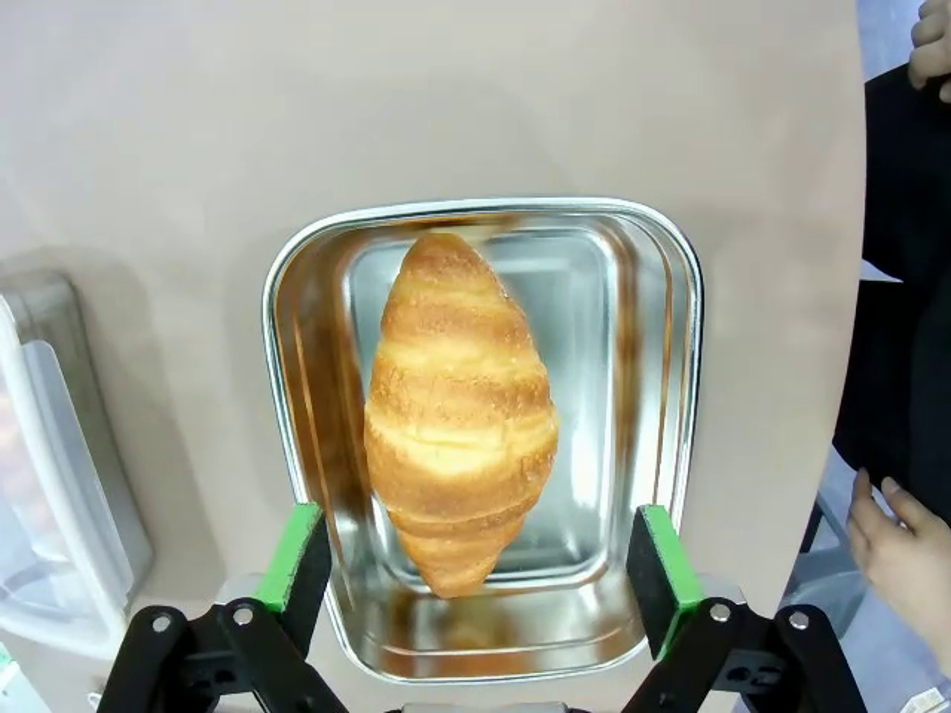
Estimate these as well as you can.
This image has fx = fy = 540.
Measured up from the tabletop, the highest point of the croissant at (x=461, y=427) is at 5.1 cm.
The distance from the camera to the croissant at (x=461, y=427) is 16.4 cm.
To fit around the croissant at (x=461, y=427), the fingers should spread 6.5 cm.
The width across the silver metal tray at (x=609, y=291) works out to 12.9 cm.
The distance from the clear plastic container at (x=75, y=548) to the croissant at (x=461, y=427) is 16.9 cm.
